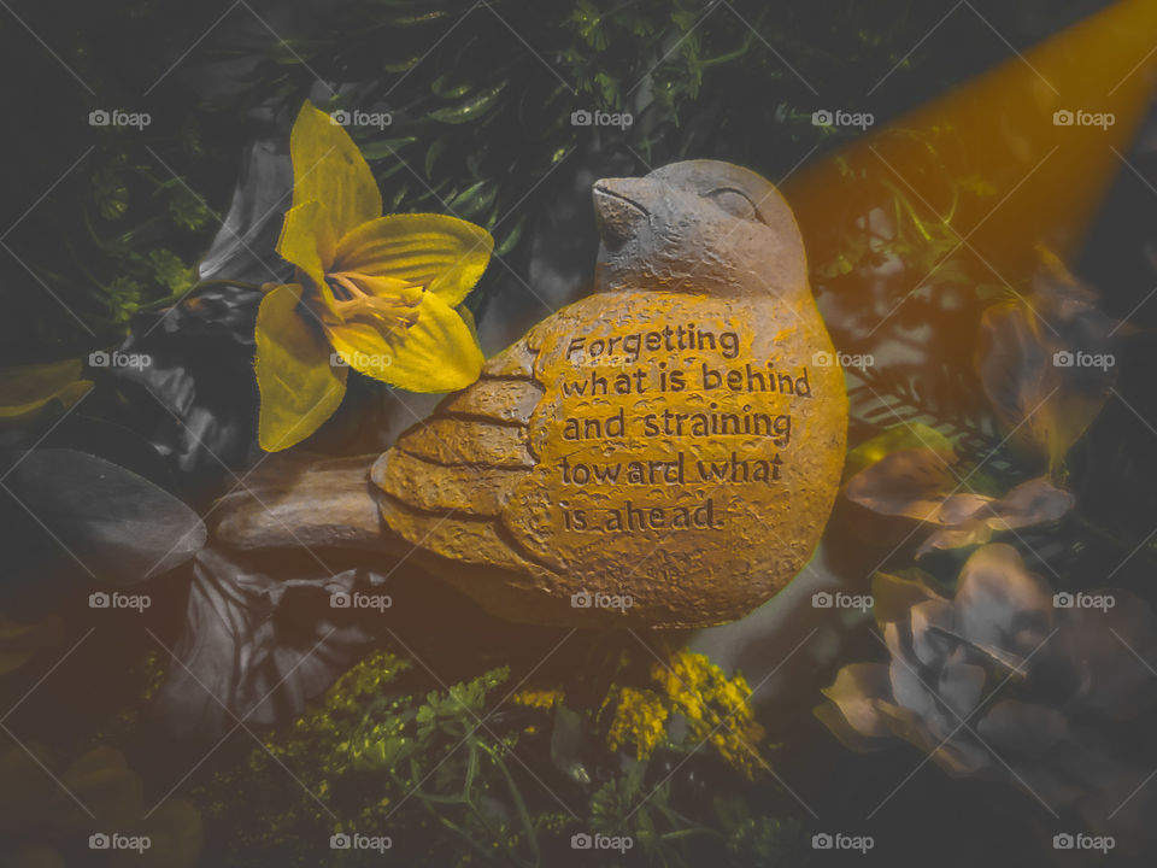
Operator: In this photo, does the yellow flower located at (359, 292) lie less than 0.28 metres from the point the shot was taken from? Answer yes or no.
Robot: Yes.
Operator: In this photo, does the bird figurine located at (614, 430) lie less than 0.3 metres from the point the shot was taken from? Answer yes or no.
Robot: Yes.
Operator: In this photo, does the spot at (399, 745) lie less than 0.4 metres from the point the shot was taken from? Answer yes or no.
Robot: Yes.
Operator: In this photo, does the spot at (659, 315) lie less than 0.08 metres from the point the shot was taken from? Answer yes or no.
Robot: No.
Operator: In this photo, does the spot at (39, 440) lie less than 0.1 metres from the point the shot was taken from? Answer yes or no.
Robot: No.
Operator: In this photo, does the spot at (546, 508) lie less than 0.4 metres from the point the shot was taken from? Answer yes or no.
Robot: Yes.
